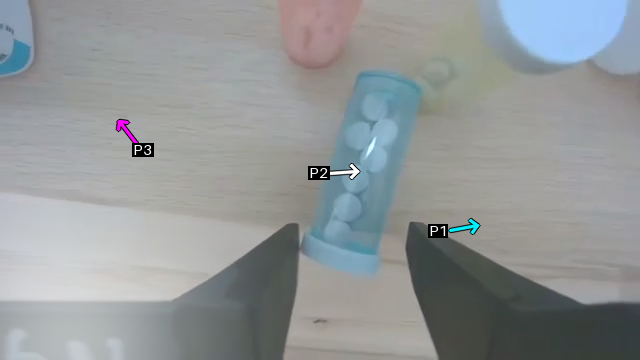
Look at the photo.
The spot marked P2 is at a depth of 4.5 inches.
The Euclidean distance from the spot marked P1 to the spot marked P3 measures 12.2 inches.
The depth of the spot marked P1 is 11.3 inches.
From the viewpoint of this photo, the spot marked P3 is 9.9 inches away.
